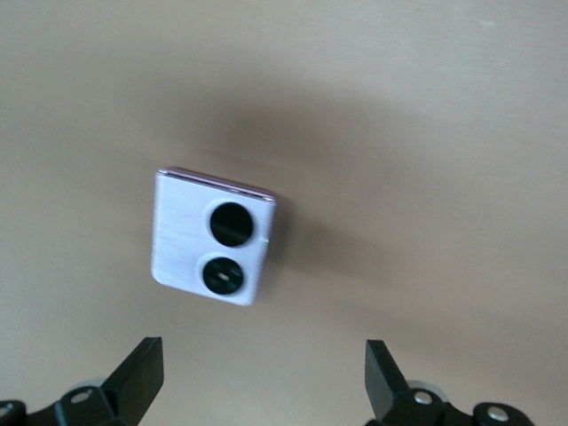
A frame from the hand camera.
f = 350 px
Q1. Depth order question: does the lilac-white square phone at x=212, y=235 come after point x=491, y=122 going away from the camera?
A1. yes

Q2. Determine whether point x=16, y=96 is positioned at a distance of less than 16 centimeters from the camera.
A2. no

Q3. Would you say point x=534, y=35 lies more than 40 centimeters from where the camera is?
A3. no

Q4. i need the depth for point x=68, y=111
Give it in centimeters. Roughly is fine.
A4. It's 21 centimeters away.

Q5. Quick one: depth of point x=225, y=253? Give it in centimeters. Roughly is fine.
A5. Approximately 23 centimeters.

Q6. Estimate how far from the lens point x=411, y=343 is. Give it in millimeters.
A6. It's roughly 252 millimeters from the lens.

